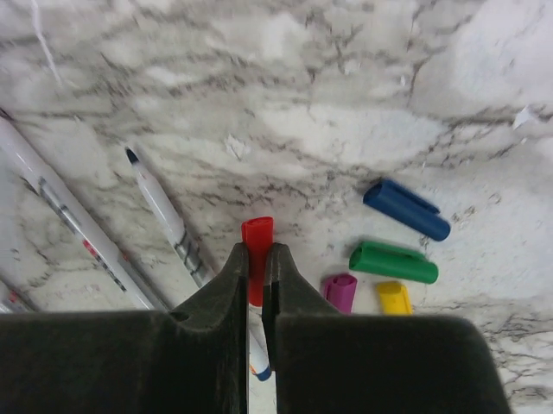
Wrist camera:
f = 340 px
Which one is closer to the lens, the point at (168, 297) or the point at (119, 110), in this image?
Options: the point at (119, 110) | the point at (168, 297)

the point at (119, 110)

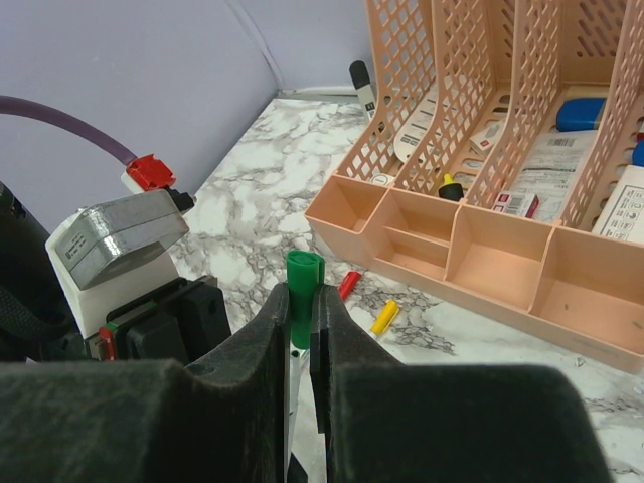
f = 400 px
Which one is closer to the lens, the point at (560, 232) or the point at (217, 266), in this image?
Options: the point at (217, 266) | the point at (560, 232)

the point at (560, 232)

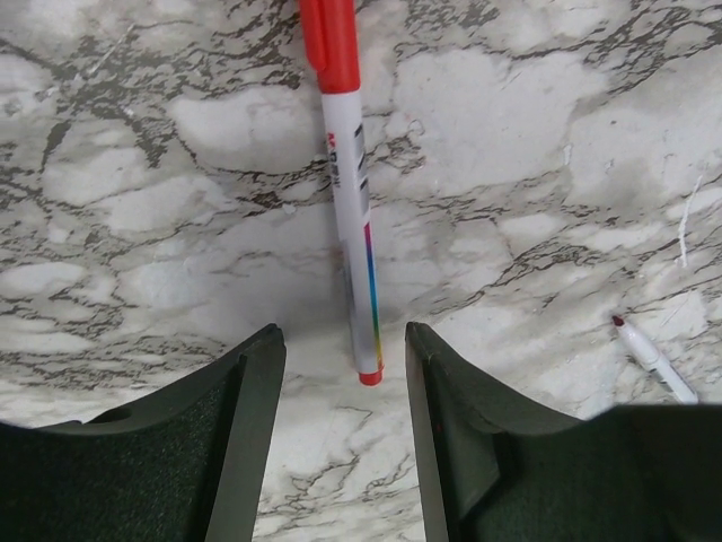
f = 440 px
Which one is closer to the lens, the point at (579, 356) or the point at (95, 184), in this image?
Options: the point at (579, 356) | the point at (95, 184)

the point at (95, 184)

